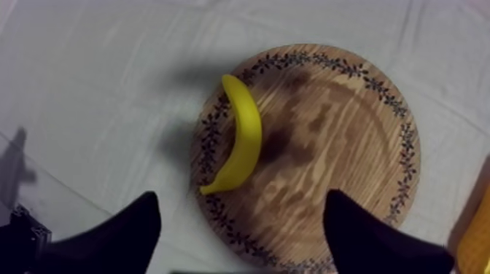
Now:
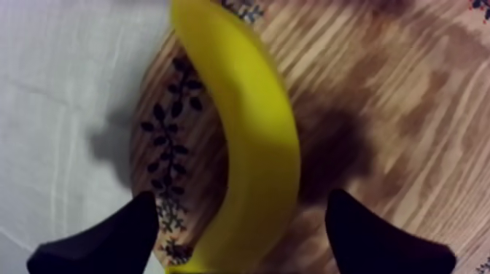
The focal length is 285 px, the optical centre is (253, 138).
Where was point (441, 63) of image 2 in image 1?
[327, 100]
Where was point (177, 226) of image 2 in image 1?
[209, 170]
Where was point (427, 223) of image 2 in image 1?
[335, 179]
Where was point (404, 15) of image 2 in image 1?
[307, 81]
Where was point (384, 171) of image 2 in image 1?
[303, 148]
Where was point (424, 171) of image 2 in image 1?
[325, 149]
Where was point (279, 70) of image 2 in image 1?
[257, 104]
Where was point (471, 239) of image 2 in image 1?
[370, 196]
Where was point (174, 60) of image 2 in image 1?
[219, 98]
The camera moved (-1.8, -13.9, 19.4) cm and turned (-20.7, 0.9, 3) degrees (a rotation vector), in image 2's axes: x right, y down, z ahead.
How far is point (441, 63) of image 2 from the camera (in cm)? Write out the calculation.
Same point in image 1: (327, 100)
Lens distortion: too large to triangulate
Depth: about 12.7 cm
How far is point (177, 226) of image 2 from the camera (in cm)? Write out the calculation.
Same point in image 1: (209, 170)
Lens distortion: too large to triangulate
Depth: about 16.0 cm
